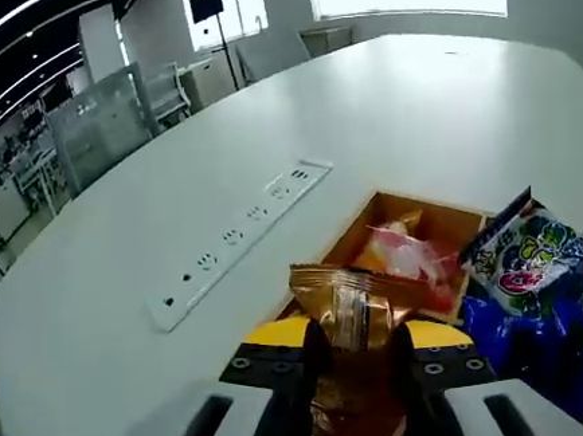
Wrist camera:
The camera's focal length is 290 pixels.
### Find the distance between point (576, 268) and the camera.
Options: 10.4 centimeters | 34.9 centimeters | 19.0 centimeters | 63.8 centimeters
10.4 centimeters

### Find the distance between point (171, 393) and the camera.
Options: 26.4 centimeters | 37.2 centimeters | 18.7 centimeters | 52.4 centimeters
18.7 centimeters

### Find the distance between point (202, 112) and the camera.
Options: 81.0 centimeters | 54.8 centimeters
81.0 centimeters

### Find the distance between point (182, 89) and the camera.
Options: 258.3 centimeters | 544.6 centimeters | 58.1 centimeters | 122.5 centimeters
258.3 centimeters

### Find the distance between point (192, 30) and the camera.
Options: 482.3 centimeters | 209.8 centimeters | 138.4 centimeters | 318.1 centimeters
318.1 centimeters

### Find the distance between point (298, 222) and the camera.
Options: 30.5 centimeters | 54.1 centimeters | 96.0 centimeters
30.5 centimeters

